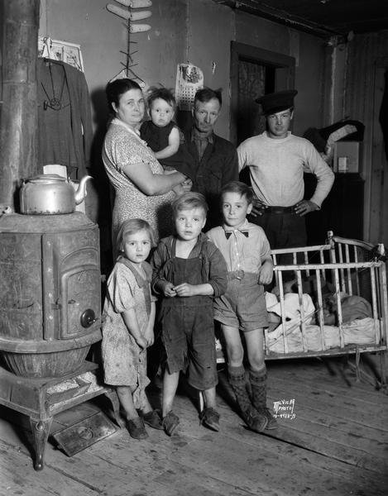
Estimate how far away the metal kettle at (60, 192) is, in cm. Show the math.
Edges: (19, 194), (86, 194)
Actual size ~ 31.7 cm
Size in the image = 86 - 19 = 67 px
Focal length ~ 590 px
Distance = focal length * actual size / size in the image = 590 * 31.7 / 67 = 279.1 cm
